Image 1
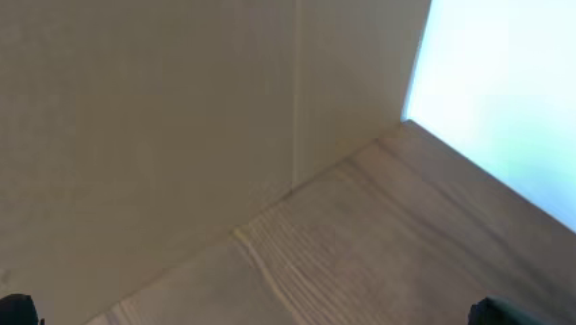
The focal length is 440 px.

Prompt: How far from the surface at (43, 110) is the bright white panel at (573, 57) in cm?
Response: about 52.4cm

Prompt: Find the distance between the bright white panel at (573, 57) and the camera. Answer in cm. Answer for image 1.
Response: about 48.9cm

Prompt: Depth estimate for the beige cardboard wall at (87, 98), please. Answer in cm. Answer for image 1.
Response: about 35.2cm

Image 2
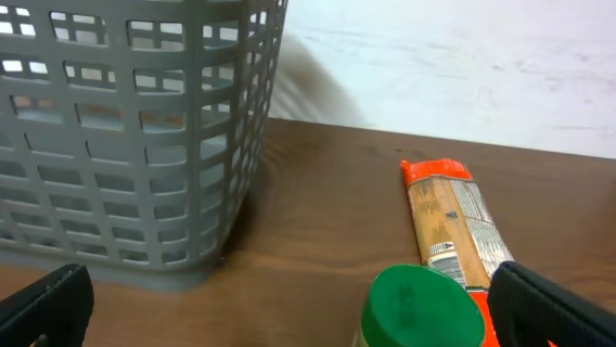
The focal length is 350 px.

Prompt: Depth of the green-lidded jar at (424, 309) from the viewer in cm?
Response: about 14.8cm

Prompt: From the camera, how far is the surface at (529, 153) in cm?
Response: about 60.9cm

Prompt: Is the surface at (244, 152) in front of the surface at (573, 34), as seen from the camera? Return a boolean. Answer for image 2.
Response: true

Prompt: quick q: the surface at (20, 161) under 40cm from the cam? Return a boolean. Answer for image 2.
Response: true

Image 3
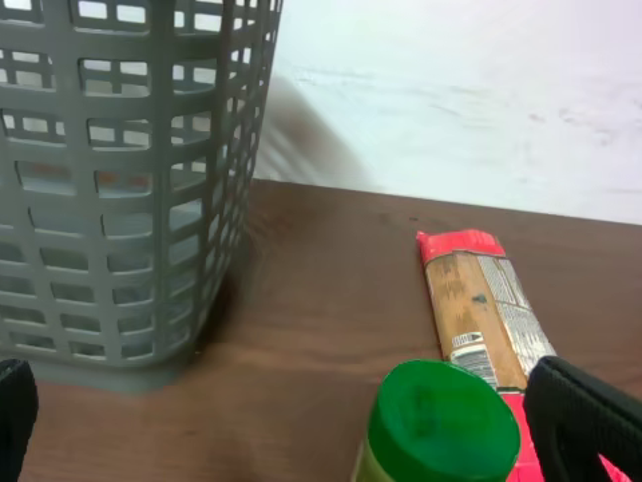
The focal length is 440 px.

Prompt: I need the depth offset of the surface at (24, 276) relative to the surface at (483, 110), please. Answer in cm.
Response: about -36.2cm

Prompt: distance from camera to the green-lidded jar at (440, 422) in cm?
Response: about 14.9cm

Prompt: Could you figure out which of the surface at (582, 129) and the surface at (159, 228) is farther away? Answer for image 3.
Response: the surface at (582, 129)

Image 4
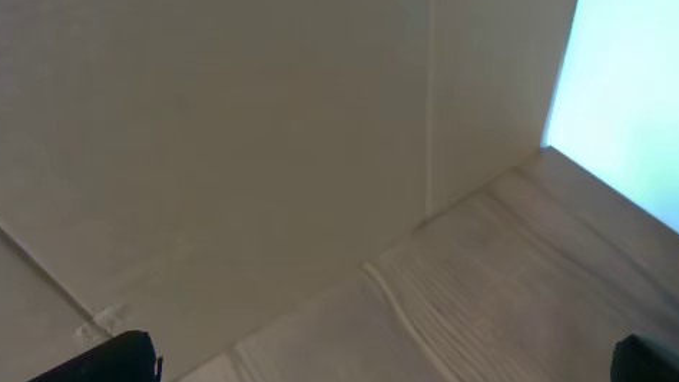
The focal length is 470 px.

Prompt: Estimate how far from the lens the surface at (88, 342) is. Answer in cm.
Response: about 44.7cm

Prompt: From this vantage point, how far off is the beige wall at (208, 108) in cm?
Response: about 36.8cm

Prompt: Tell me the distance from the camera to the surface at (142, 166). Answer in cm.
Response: about 37.0cm

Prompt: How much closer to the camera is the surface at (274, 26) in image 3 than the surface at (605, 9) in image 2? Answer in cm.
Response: 20.8cm

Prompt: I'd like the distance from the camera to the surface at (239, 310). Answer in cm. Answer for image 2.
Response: about 28.5cm

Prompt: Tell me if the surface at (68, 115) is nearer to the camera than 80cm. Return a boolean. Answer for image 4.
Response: true

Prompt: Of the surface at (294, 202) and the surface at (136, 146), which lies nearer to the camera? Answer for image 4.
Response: the surface at (136, 146)

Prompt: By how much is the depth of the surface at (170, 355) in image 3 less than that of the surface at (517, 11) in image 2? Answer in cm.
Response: 24.4cm

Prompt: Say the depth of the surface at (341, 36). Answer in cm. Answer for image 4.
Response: about 39.1cm

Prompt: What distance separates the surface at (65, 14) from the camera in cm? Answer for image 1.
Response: about 30.2cm

